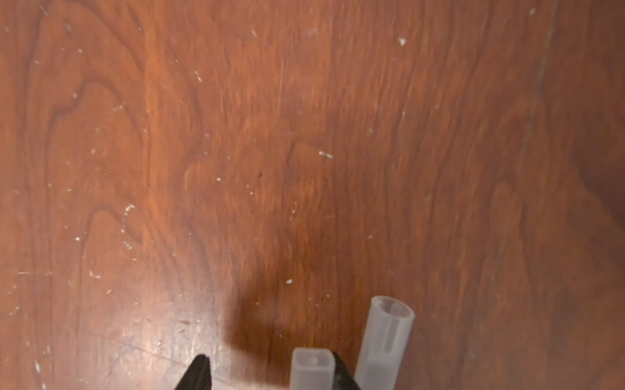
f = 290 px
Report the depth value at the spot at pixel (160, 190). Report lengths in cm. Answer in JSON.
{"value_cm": 9.9}
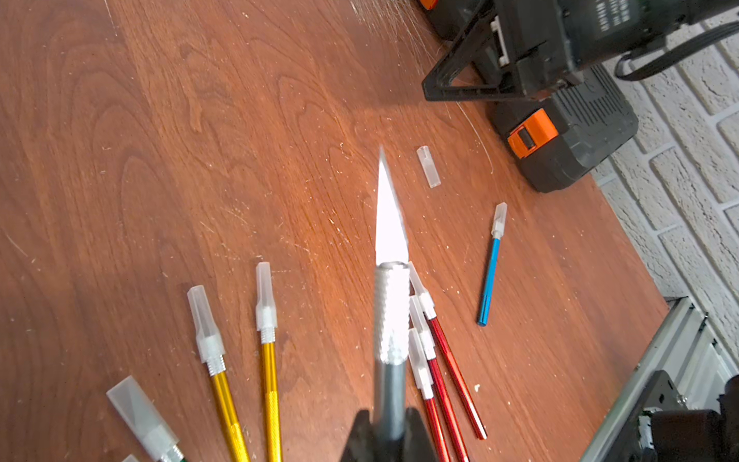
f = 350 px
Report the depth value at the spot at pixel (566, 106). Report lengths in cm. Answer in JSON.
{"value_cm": 39.6}
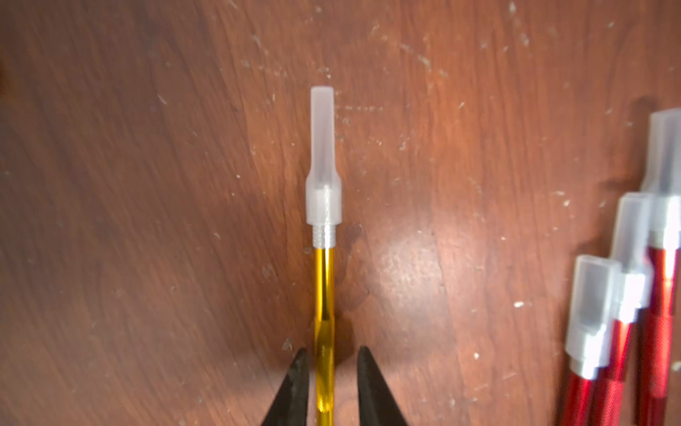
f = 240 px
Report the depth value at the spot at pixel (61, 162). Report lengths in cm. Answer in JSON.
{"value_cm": 8.6}
